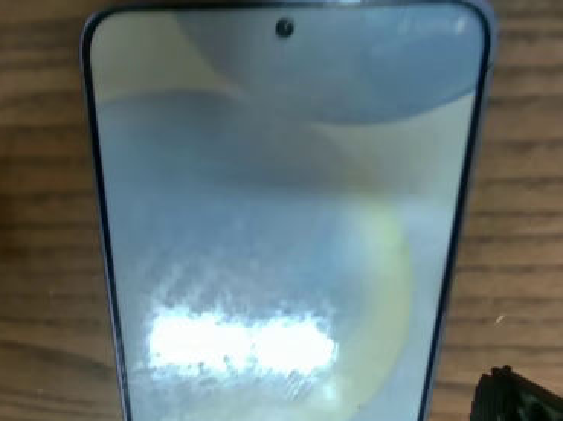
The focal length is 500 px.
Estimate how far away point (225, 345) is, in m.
0.11
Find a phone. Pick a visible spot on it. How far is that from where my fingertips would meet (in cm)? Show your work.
Where the fingertips would meet: at (209, 400), depth: about 9.5 cm
Phone: at (286, 107), depth: about 9.3 cm
Forward = object depth - fingertip depth = 9.3 - 9.5 = -0.2 cm
Right of the fingertips: about 1.4 cm
Down from the fingertips: about -5.6 cm
Distance = sqrt(forward^2 + right^2 + down^2) = sqrt((-0.2)^2 + 1.4^2 + (-5.6)^2) = 5.8 cm
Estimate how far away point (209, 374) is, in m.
0.12
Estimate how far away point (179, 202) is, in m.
0.10
